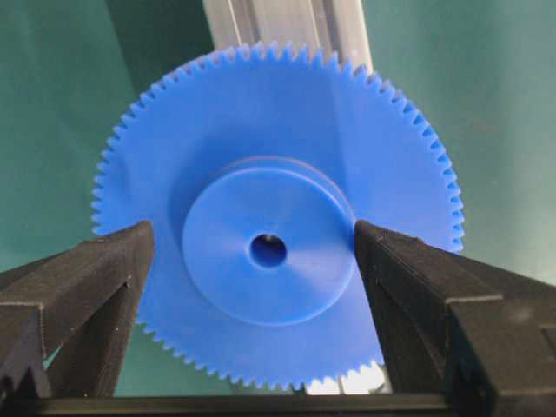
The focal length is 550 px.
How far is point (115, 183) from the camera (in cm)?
18.2
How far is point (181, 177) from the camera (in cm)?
17.9
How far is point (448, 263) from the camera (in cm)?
11.8
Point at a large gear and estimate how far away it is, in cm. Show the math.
Pixel: (254, 155)
Edges: (173, 349), (367, 75)
Apparent size = √((367 − 173)² + (349 − 75)²) = 336 px
True size ≈ 11.5 cm
Depth = focal length × true size ÷ apparent size = 550 × 11.5 ÷ 336 = 18.8 cm
